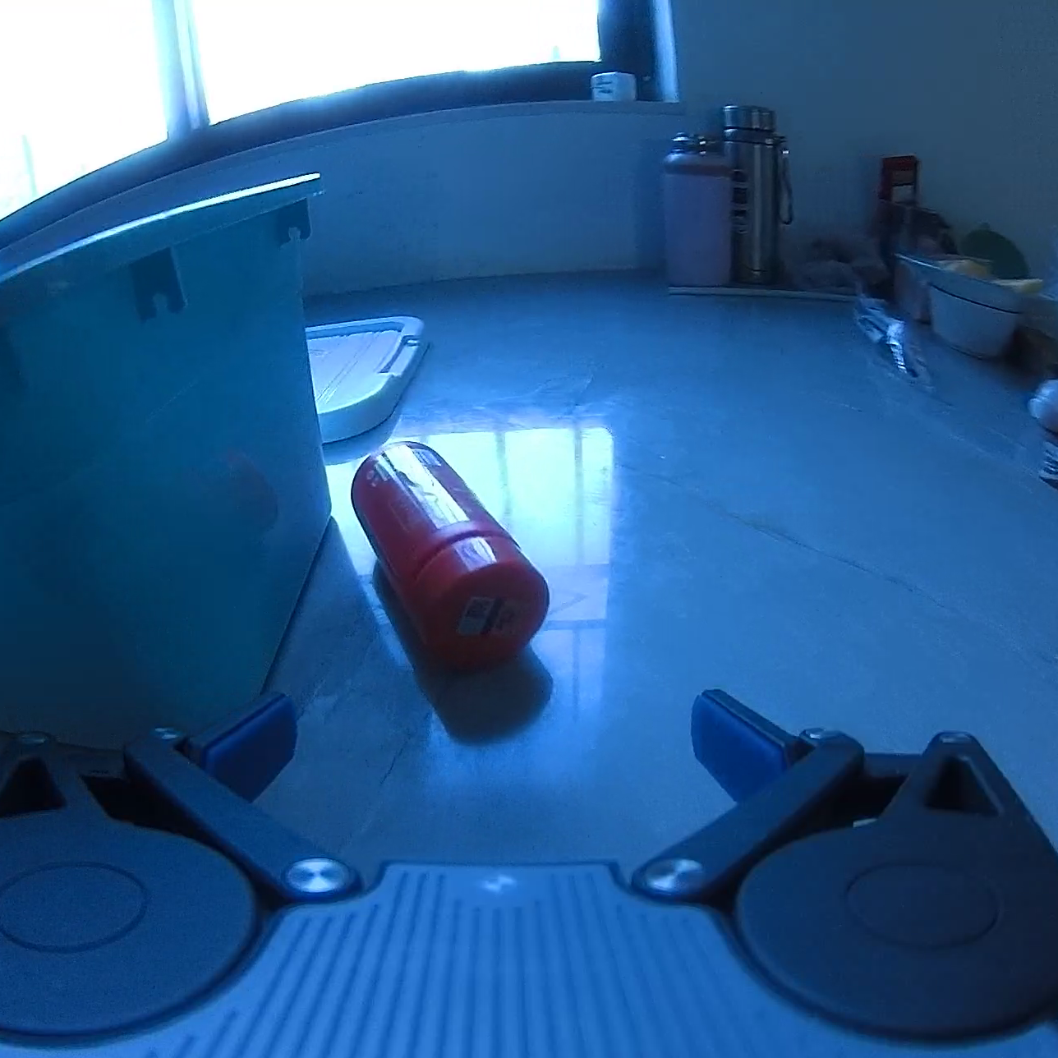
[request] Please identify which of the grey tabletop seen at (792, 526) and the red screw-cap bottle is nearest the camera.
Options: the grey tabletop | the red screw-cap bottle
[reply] the red screw-cap bottle
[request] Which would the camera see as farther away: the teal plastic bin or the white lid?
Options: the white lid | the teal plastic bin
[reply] the white lid
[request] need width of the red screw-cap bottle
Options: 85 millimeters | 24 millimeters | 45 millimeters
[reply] 45 millimeters
